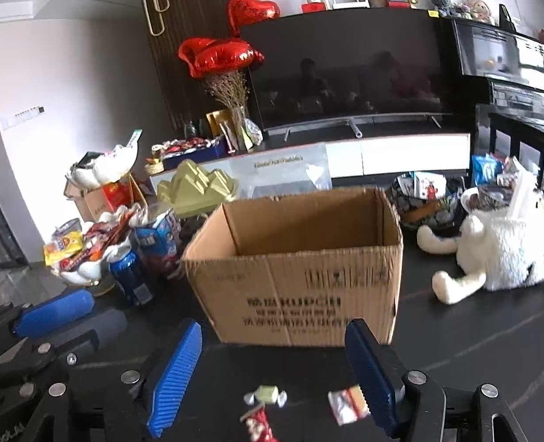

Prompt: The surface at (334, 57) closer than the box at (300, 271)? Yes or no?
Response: No

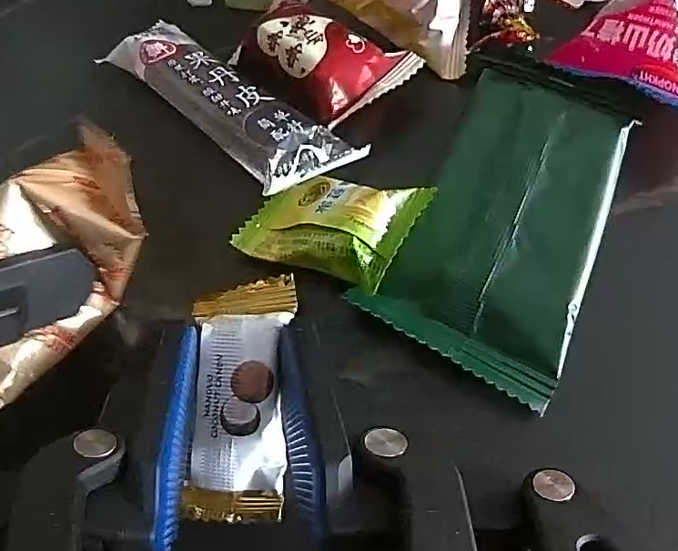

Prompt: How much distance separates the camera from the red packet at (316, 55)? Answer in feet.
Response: I'd estimate 0.5 ft.

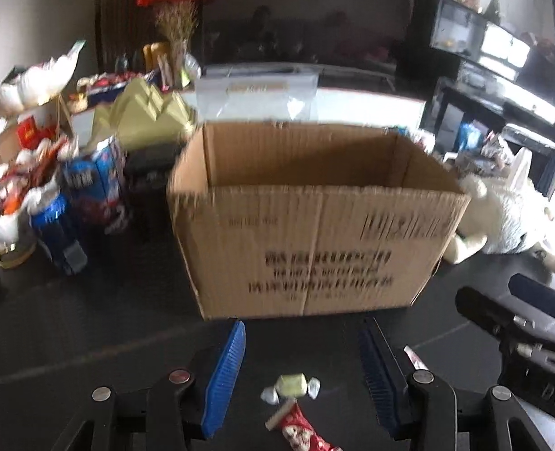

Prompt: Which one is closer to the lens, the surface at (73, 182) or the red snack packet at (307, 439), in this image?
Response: Looks like the red snack packet at (307, 439).

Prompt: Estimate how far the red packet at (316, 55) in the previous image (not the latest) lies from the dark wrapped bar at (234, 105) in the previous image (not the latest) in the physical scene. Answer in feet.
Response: They're about 0.1 ft apart.

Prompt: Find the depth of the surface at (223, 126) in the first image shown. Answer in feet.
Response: It's 5.1 ft away.

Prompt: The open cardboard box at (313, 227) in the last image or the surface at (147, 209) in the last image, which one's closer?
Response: The open cardboard box at (313, 227) in the last image is closer.

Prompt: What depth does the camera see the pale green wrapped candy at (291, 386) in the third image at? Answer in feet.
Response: Its depth is about 0.7 ft.

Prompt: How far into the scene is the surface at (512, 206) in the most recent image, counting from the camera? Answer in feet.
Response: Estimated at 1.0 ft.

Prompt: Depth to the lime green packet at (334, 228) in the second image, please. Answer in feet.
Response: Looks like 0.4 ft.

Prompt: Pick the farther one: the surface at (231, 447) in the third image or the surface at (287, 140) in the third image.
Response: The surface at (287, 140) in the third image is deeper.

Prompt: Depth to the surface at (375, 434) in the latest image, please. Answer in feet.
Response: Its depth is about 0.6 ft.

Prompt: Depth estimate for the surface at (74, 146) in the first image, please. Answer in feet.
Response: About 6.6 ft from the camera.

